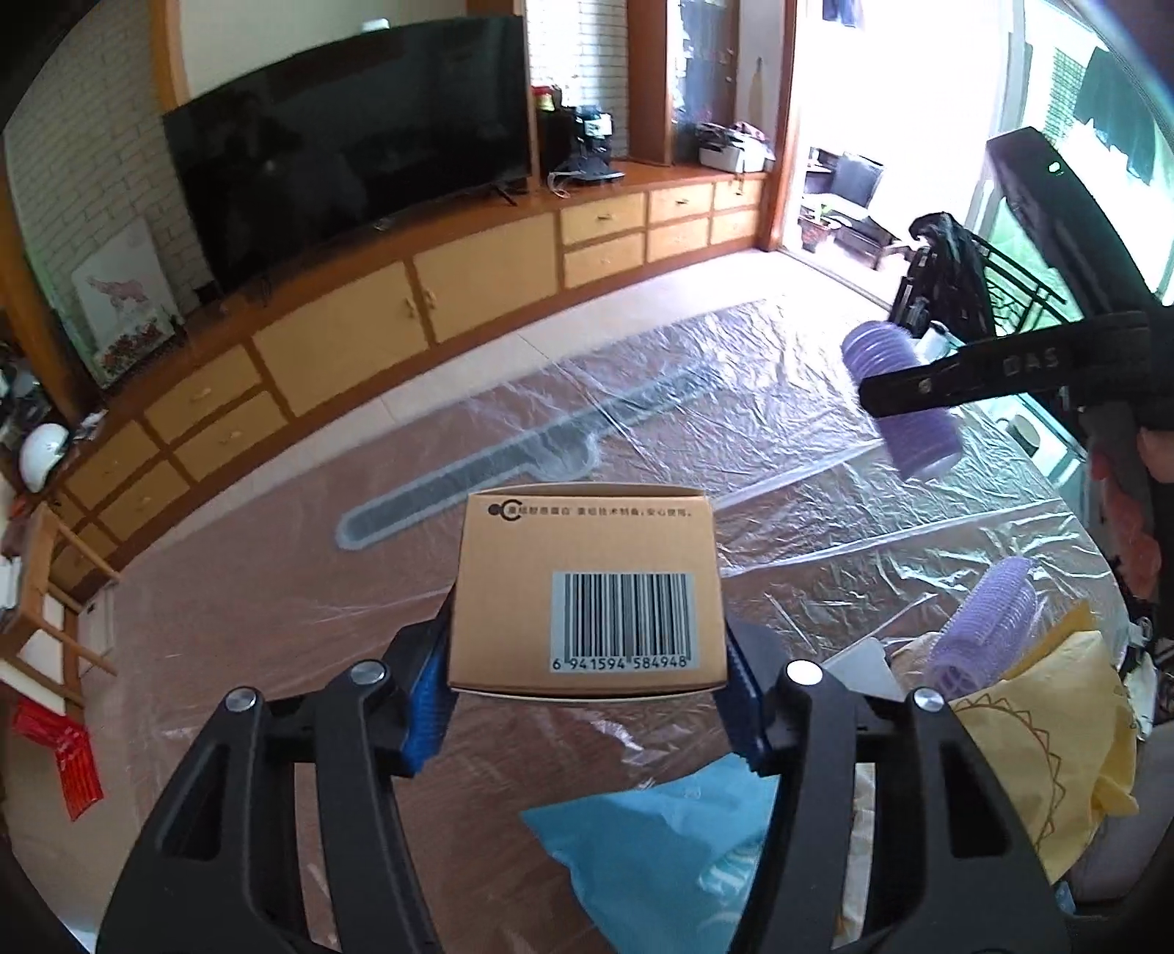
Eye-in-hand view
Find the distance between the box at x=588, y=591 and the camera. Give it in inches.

3.5 in.

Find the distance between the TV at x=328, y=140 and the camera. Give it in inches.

37.2 in.

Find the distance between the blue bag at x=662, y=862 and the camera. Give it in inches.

3.8 in.

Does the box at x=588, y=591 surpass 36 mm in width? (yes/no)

Yes.

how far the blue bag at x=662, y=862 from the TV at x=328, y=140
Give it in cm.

166.8 cm.

